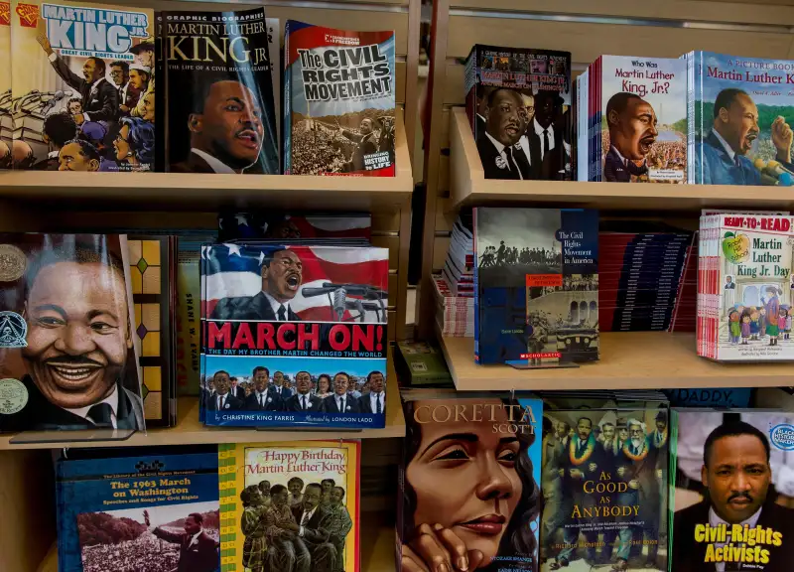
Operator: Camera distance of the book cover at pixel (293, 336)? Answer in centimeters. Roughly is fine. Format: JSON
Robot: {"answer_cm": 102}
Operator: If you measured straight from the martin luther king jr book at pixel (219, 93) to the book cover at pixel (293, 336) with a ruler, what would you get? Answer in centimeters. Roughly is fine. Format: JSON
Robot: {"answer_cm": 36}
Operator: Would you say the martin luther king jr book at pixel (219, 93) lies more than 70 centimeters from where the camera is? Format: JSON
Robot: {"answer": true}
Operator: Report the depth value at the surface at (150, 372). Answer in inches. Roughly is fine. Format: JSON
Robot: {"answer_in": 41}
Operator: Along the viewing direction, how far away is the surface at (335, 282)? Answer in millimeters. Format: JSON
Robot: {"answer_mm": 1023}
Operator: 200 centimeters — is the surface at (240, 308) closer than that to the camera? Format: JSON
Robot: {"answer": true}
